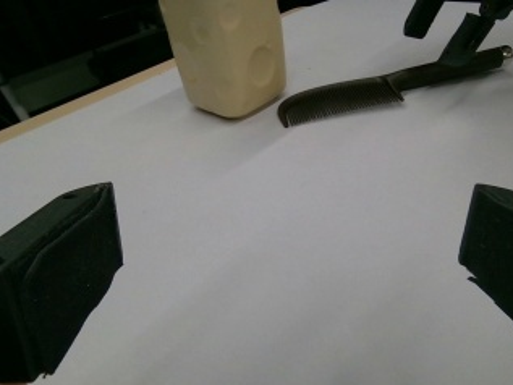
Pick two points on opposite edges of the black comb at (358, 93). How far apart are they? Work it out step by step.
Actual size: about 22.0 cm
Edge pixels: (279, 112), (506, 60)
Size in the image = sqrt((506 - 279)^2 + (112 - 60)^2) = 233 px
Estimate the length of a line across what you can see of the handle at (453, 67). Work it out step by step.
Actual size: about 12.1 cm
Edge pixels: (390, 83), (512, 54)
Size in the image = sqrt((512 - 390)^2 + (83 - 54)^2) = 125 px
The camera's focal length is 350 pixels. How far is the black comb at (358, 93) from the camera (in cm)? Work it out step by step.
Depth = focal length * actual size / size in the image = 350 * 22.0 / 233 = 33.0 cm
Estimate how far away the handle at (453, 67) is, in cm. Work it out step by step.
Depth = focal length * actual size / size in the image = 350 * 12.1 / 125 = 33.9 cm
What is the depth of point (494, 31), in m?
0.424
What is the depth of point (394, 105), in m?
0.313
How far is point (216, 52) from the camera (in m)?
0.284
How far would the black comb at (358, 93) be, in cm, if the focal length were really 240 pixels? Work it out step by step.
Depth = focal length * actual size / size in the image = 240 * 22.0 / 233 = 22.7 cm
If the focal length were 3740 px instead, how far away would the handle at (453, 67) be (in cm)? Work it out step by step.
Depth = focal length * actual size / size in the image = 3740 * 12.1 / 125 = 362.0 cm
